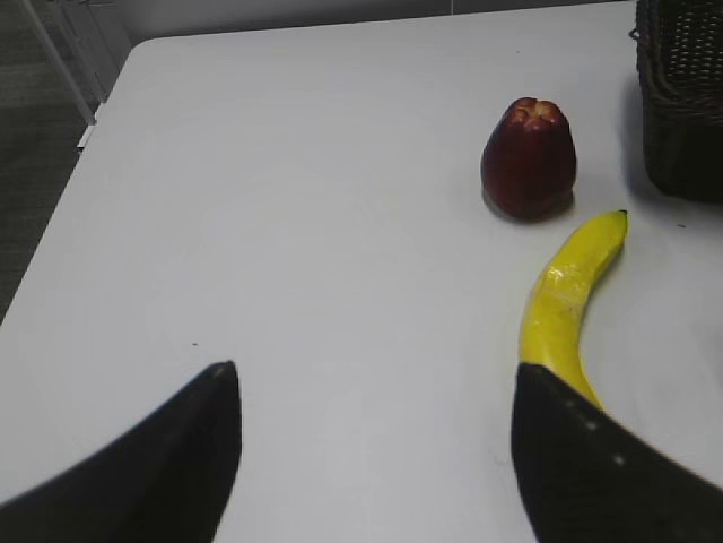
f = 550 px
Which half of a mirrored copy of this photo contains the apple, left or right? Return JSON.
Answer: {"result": "left"}
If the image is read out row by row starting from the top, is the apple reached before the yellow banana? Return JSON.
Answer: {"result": "yes"}
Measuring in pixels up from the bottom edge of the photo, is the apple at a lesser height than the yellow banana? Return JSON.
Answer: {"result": "no"}
